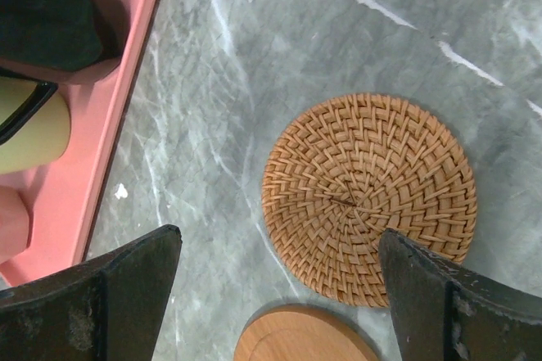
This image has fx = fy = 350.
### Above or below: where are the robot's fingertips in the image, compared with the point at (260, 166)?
In the image, the robot's fingertips are below the point at (260, 166).

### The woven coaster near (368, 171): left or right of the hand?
Easy: right.

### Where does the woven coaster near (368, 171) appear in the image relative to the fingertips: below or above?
The woven coaster near (368, 171) appears above the fingertips in the image.

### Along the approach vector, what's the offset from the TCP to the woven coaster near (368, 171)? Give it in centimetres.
2.3 centimetres in the pointing direction.

